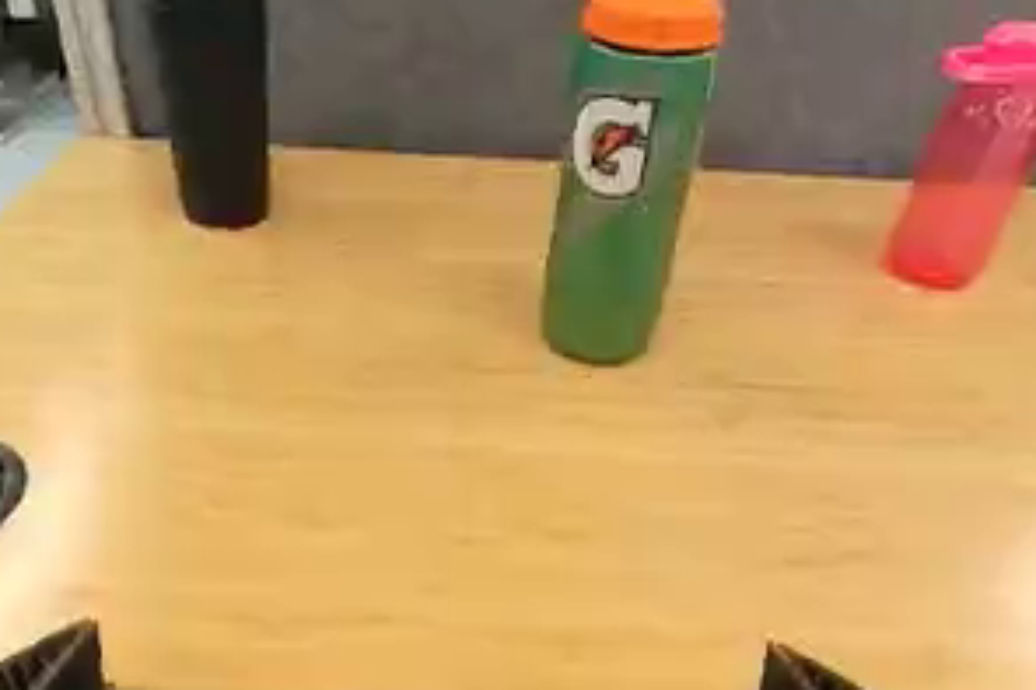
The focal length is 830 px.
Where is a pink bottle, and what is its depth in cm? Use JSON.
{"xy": [974, 162], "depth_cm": 54.9}
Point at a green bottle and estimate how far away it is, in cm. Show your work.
Pixel: (610, 208)
Edge pixels: (565, 149), (696, 167)
Size in pixels = √((696 − 565)² + (167 − 149)²) = 132 px
Actual size ≈ 7.0 cm
Distance from the camera = focal length × actual size ÷ size in pixels = 830 × 7.0 ÷ 132 = 44.0 cm
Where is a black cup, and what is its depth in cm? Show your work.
Pixel: (208, 96)
Edge pixels: (162, 104), (269, 89)
Size in pixels = √((269 − 162)² + (104 − 89)²) = 108 px
Actual size ≈ 7.5 cm
Distance from the camera = focal length × actual size ÷ size in pixels = 830 × 7.5 ÷ 108 = 57.6 cm
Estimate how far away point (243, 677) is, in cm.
33.3
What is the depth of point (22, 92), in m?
2.703
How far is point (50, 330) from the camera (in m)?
0.524
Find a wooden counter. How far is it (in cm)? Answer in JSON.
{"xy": [327, 467], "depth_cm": 43.3}
